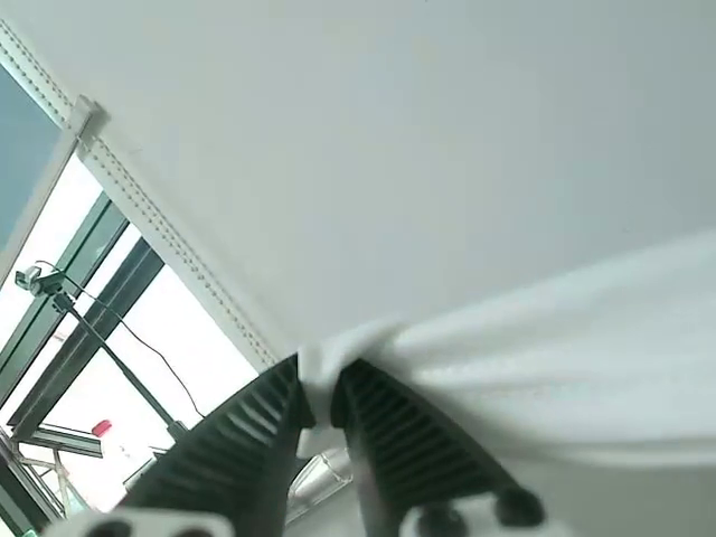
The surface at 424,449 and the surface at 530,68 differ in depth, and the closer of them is the surface at 424,449.
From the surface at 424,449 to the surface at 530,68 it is 375 millimeters.
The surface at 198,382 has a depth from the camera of 1005 millimeters.
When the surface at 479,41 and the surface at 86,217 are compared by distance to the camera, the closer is the surface at 479,41.
